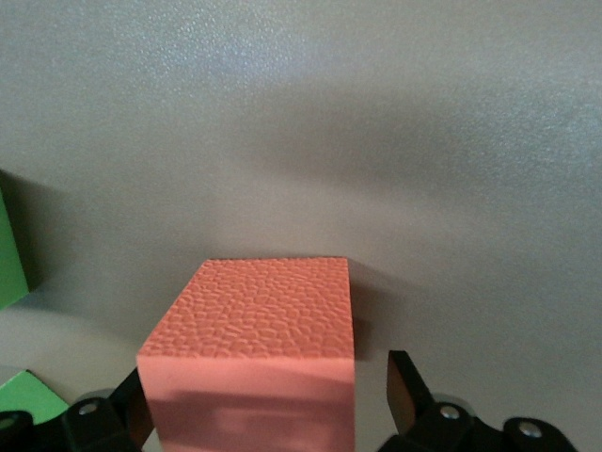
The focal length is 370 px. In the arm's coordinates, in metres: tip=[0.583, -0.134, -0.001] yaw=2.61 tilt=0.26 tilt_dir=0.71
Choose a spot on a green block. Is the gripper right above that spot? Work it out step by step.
Green block: pixel (13, 282)
Spot straight below the gripper: (282, 359)
Error right in the picture ≈ -0.119 m
Error up in the picture ≈ 0.040 m
Picture right, in the arm's axes = (cos(yaw), sin(yaw)) = (cos(2.61), sin(2.61)) = (-0.862, 0.507)
Picture up, in the arm's axes = (-sin(yaw), cos(yaw)) = (-0.507, -0.862)
Move = error right × picture right + error up × picture up = -0.119 × (-0.862, 0.507) + 0.040 × (-0.507, -0.862) = (0.082, -0.095) m
Goal = tip + move = (0.583, -0.134) + (0.082, -0.095) = (0.665, -0.229) m
Length of the move = √(0.082² + (-0.095)²) = 0.125 m
Lined up (within 0.02 m)? 0.125 ≥ 0.02, so no
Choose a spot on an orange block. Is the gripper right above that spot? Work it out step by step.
Orange block: pixel (245, 364)
Spot straight below the gripper: (282, 359)
Error right in the picture ≈ 0.000 m
Error up in the picture ≈ 0.046 m
Picture right, in the arm's axes = (cos(yaw), sin(yaw)) = (cos(2.61), sin(2.61)) = (-0.862, 0.507)
Picture up, in the arm's axes = (-sin(yaw), cos(yaw)) = (-0.507, -0.862)
Move = error right × picture right + error up × picture up = 0.000 × (-0.862, 0.507) + 0.046 × (-0.507, -0.862) = (-0.023, -0.040) m
Goal = tip + move = (0.583, -0.134) + (-0.023, -0.040) = (0.560, -0.174) m
Length of the move = √((-0.023)² + (-0.040)²) = 0.046 m
Lined up (within 0.02 m)? 0.046 ≥ 0.02, so no
